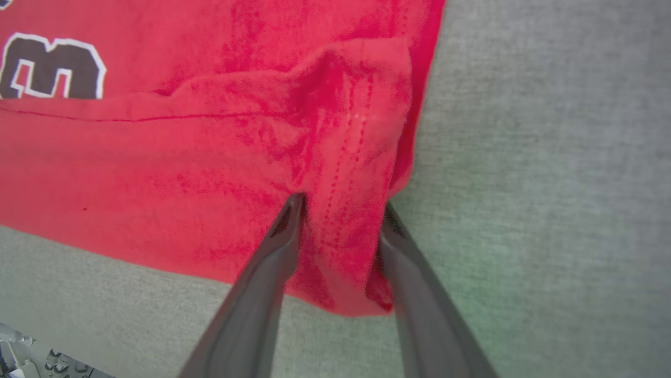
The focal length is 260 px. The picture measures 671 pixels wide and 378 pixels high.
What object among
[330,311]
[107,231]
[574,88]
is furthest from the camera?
[107,231]

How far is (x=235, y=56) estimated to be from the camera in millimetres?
99

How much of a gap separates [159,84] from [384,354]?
5.82 inches

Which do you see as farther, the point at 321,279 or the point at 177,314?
the point at 177,314

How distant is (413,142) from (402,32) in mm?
36

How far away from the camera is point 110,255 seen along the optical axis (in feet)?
0.42

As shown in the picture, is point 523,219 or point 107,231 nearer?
point 523,219

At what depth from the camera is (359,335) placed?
4.10 inches

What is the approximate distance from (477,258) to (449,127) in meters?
0.05

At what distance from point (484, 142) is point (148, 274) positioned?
16.0 cm

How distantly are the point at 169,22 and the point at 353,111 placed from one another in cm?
8.9

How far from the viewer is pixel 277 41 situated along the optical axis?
94 millimetres

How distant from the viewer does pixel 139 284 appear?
12.8 cm

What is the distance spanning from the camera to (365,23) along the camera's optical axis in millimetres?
86

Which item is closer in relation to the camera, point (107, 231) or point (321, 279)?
point (321, 279)

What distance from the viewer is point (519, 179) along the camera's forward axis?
8.3cm

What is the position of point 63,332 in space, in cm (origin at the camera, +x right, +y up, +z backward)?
(-17.6, -9.4, -15.4)

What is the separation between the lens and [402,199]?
9.2cm

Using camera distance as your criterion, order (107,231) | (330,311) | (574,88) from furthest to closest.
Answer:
(107,231) → (330,311) → (574,88)

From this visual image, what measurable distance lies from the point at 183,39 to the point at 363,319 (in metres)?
0.14

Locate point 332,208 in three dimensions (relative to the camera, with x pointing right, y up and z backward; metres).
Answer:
(-0.001, -0.007, -0.088)

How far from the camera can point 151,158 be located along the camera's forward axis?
0.365ft

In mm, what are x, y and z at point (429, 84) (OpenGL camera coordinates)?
(32, 34, -85)
